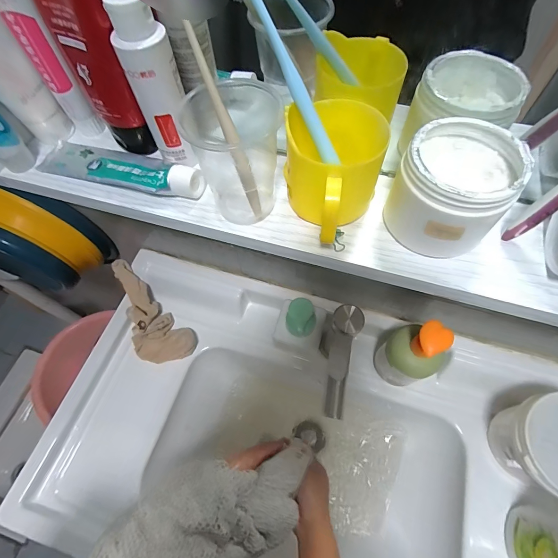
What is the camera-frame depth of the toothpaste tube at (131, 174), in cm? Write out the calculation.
Edges: (47, 155), (205, 187)
Physical size across the view ≈ 14.8 cm
Size in the image = √((205 - 47)² + (187 - 155)²) = 161 px
Focal length ≈ 330 px
Depth = focal length × physical size / size in the image = 330 × 14.8 / 161 = 30.3 cm
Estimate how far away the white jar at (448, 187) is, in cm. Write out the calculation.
Edges: (490, 122), (422, 256)
Physical size across the view ≈ 11.0 cm
Size in the image = √((490 - 422)² + (256 - 122)²) = 150 px
Depth = focal length × physical size / size in the image = 330 × 11.0 / 150 = 24.2 cm
